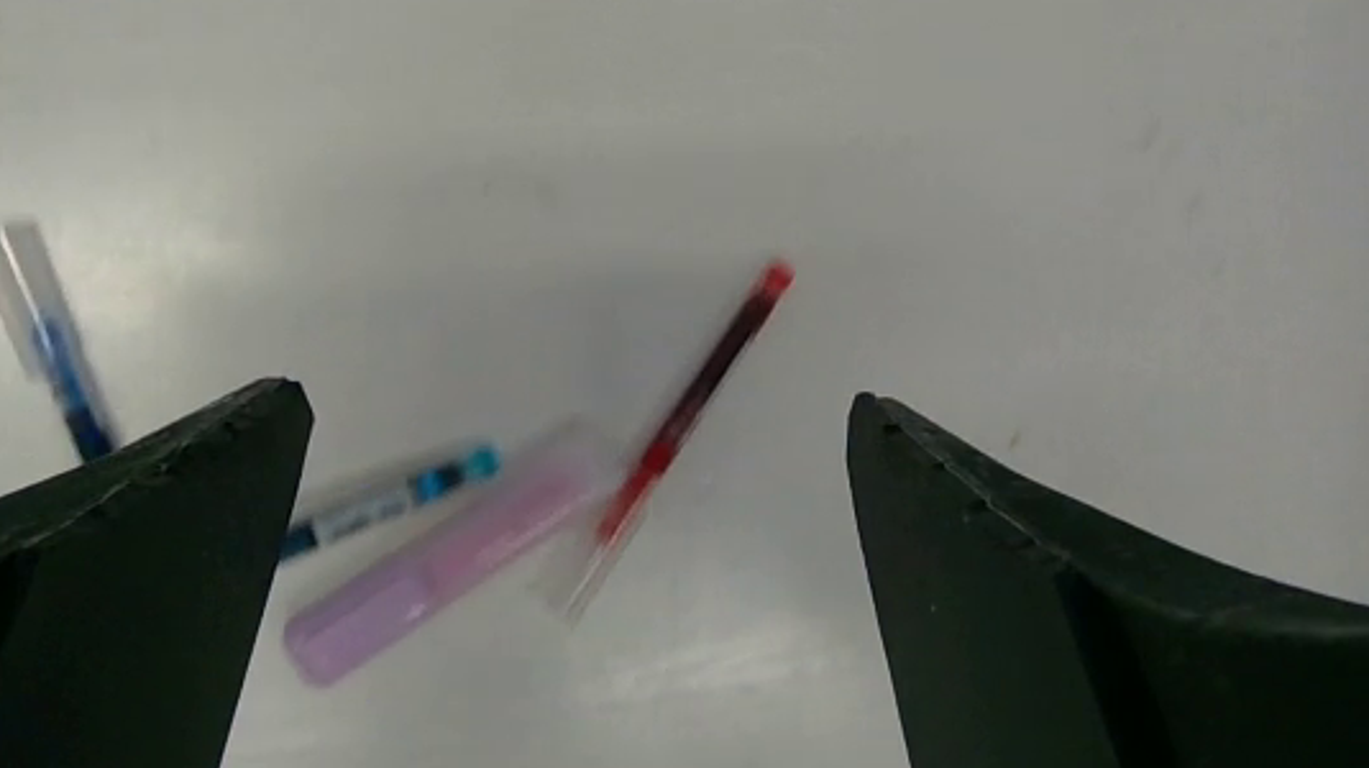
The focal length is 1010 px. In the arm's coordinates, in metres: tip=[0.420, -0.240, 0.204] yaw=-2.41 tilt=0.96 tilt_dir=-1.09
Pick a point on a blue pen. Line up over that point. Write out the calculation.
Blue pen: pixel (11, 252)
Going straight down, the gripper lands at: (400, 363)
Error right in the picture ~ -0.111 m
Error up in the picture ~ 0.032 m
Picture right, in the arm's axes = (cos(yaw), sin(yaw)) = (cos(-2.41), sin(-2.41)) = (-0.744, -0.668)
Picture up, in the arm's axes = (-sin(yaw), cos(yaw)) = (0.668, -0.744)
Move = error right * picture right + error up * picture up = -0.111 * (-0.744, -0.668) + 0.032 * (0.668, -0.744) = (0.104, 0.050) m
Target = tip + move = (0.420, -0.240) + (0.104, 0.050) = (0.524, -0.190) m
Length of the move = sqrt(0.104**2 + 0.050**2) = 0.115 m
Lined up before the move (within 0.02 m)? 0.115 >= 0.02, so no
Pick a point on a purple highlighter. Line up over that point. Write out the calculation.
Purple highlighter: pixel (569, 469)
Going straight down, the gripper lands at: (400, 363)
Error right in the picture ~ 0.057 m
Error up in the picture ~ -0.037 m
Picture right, in the arm's axes = (cos(yaw), sin(yaw)) = (cos(-2.41), sin(-2.41)) = (-0.744, -0.668)
Picture up, in the arm's axes = (-sin(yaw), cos(yaw)) = (0.668, -0.744)
Move = error right * picture right + error up * picture up = 0.057 * (-0.744, -0.668) + (-0.037) * (0.668, -0.744) = (-0.067, -0.011) m
Target = tip + move = (0.420, -0.240) + (-0.067, -0.011) = (0.353, -0.251) m
Length of the move = sqrt((-0.067)**2 + (-0.011)**2) = 0.068 m
Lined up before the move (within 0.02 m)? 0.068 >= 0.02, so no
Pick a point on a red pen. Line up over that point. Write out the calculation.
Red pen: pixel (615, 526)
Going straight down, the gripper lands at: (400, 363)
Error right in the picture ~ 0.074 m
Error up in the picture ~ -0.056 m
Picture right, in the arm's axes = (cos(yaw), sin(yaw)) = (cos(-2.41), sin(-2.41)) = (-0.744, -0.668)
Picture up, in the arm's axes = (-sin(yaw), cos(yaw)) = (0.668, -0.744)
Move = error right * picture right + error up * picture up = 0.074 * (-0.744, -0.668) + (-0.056) * (0.668, -0.744) = (-0.092, -0.008) m
Target = tip + move = (0.420, -0.240) + (-0.092, -0.008) = (0.328, -0.248) m
Length of the move = sqrt((-0.092)**2 + (-0.008)**2) = 0.092 m
Lined up before the move (within 0.02 m)? 0.092 >= 0.02, so no
